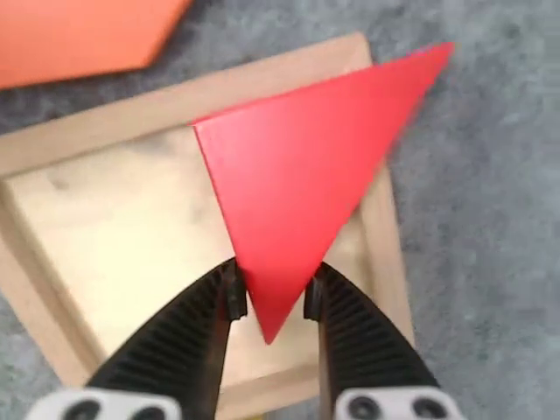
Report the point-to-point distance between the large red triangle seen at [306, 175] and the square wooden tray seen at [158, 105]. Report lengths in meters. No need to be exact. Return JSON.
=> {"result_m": 0.05}
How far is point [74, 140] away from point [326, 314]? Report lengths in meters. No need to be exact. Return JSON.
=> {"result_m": 0.09}
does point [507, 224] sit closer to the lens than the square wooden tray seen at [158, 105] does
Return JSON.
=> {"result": false}
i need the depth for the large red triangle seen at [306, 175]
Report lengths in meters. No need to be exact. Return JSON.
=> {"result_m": 0.12}
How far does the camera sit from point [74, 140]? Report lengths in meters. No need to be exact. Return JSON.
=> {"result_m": 0.11}
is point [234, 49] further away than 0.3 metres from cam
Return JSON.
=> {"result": false}
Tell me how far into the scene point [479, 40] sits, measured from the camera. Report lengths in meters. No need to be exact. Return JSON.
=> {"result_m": 0.12}
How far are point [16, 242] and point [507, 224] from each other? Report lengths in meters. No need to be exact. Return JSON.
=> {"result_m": 0.17}
